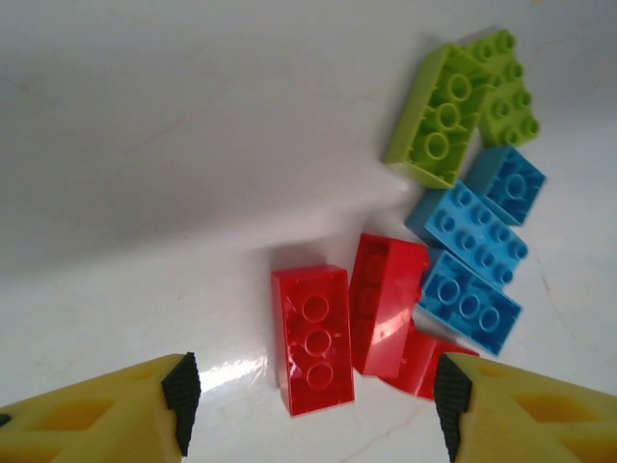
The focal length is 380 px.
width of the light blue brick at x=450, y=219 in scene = 3.0 centimetres
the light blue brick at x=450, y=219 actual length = 6.4 centimetres
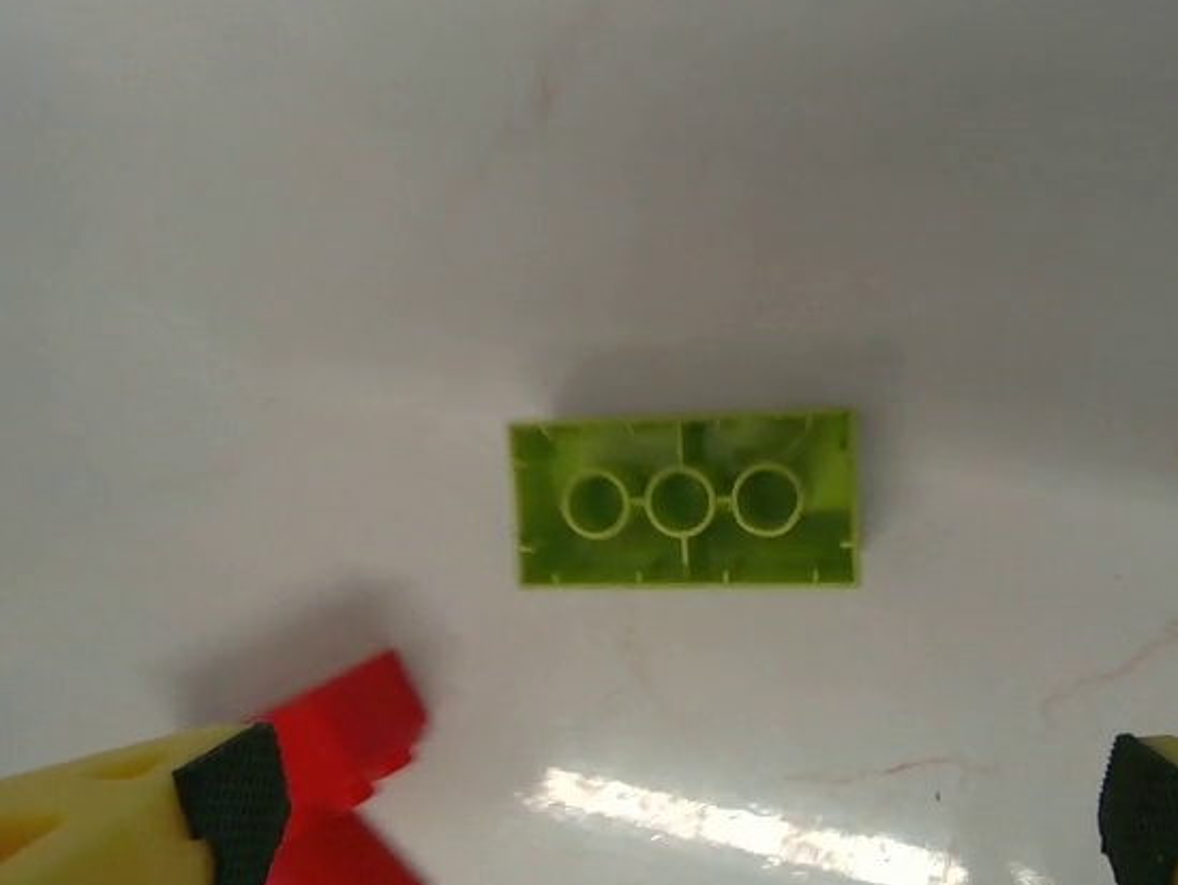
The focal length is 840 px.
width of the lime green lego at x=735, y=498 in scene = 3.0 centimetres
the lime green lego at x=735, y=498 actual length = 6.2 centimetres
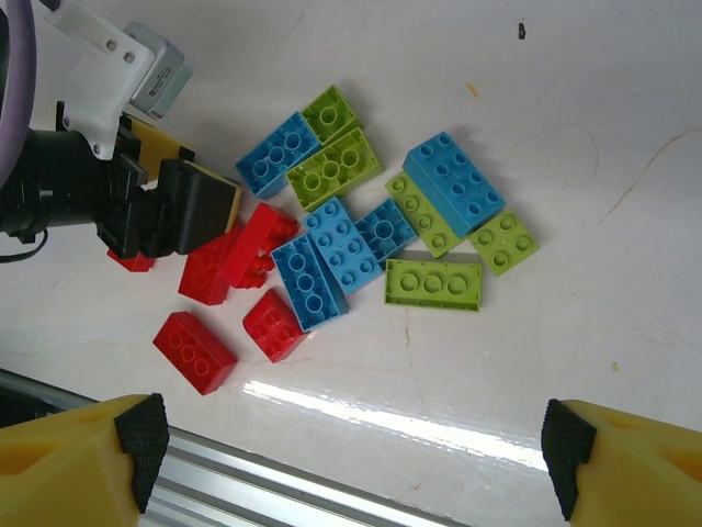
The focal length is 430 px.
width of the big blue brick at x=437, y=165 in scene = 3.5 centimetres
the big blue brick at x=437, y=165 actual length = 6.3 centimetres
